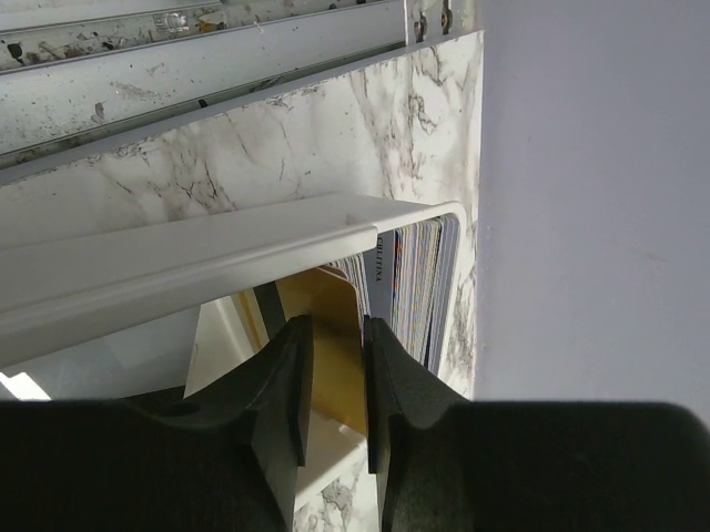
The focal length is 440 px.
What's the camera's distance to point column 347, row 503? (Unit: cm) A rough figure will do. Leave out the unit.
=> 32
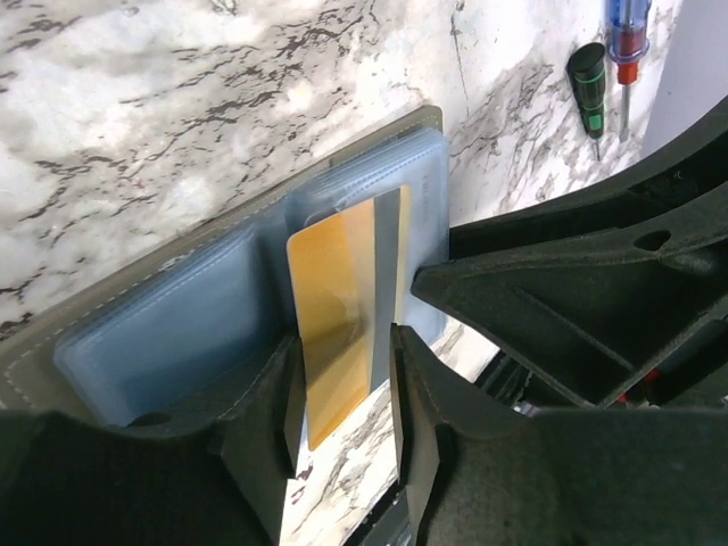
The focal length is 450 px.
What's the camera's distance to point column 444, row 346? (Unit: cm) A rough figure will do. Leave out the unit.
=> 27
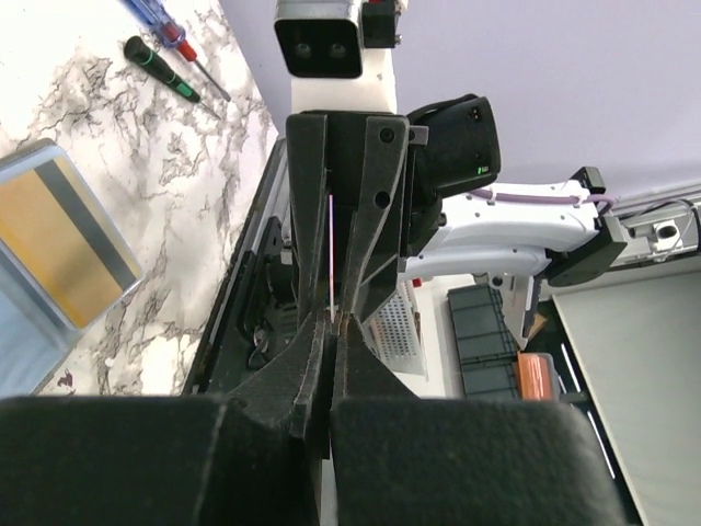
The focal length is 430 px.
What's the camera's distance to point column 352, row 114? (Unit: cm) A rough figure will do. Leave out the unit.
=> 23
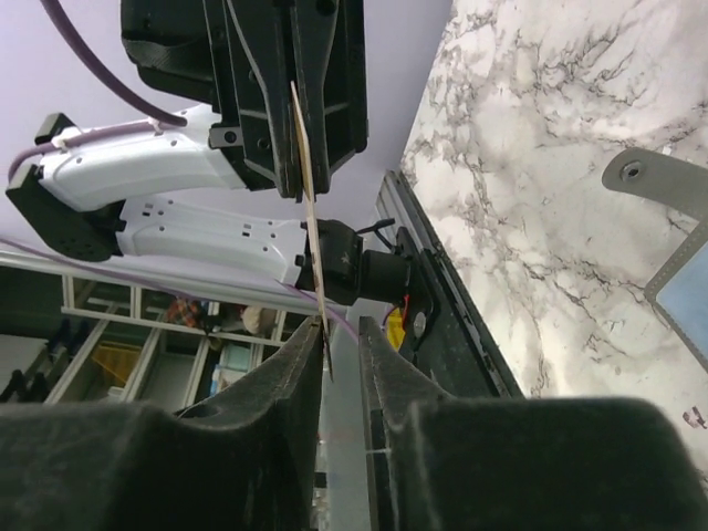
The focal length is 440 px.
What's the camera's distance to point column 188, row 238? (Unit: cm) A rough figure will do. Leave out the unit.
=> 46
